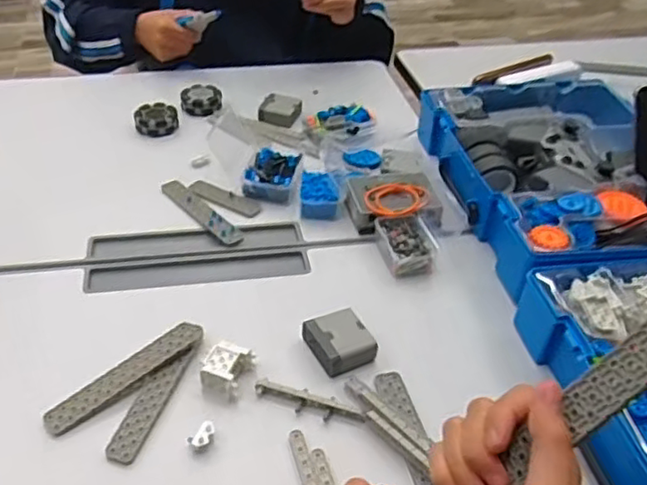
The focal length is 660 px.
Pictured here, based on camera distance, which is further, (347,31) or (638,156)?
(347,31)

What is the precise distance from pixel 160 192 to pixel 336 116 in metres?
0.28

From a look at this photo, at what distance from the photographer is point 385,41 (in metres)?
1.25

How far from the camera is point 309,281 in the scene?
2.322 feet

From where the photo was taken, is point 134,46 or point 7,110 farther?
point 134,46

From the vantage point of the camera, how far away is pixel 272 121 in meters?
0.95

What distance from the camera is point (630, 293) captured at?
2.054ft

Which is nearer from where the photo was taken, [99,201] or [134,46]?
[99,201]

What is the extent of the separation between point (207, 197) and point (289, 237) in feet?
0.40

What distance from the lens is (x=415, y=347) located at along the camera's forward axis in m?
0.65

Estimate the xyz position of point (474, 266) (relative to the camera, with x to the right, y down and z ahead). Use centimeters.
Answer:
(16.0, 2.6, 71.5)

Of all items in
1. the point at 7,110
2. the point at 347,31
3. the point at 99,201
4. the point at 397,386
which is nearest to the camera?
the point at 397,386

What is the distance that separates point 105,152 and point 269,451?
51.8 centimetres

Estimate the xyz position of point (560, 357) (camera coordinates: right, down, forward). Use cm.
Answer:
(20.8, 10.2, 59.9)

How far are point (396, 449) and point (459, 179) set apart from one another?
39.1 cm

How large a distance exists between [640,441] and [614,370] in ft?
0.64

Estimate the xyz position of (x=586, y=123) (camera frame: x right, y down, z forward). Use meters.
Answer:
(0.332, -0.150, 0.865)

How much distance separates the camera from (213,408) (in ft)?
1.86

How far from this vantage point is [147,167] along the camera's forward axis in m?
0.85

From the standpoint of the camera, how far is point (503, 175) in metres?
0.79

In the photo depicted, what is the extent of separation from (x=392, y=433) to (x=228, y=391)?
0.14m

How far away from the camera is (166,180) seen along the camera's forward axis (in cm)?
82.9

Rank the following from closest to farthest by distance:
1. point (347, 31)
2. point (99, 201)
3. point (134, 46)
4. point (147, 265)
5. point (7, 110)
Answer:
point (147, 265) → point (99, 201) → point (7, 110) → point (134, 46) → point (347, 31)
